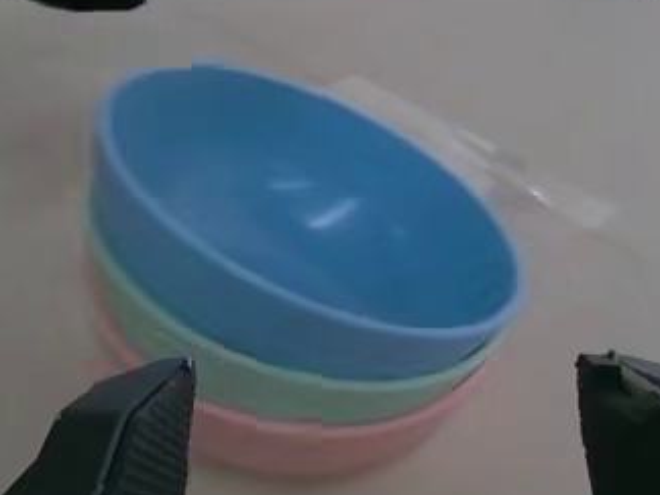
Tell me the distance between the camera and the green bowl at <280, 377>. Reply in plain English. The camera is 8.3 in from the green bowl at <280, 377>.
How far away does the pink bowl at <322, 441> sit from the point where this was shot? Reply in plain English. Somewhere near 9.1 in.
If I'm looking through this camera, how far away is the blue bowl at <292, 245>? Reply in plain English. Depth: 12.0 in.
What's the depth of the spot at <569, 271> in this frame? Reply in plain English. Roughly 14.8 in.
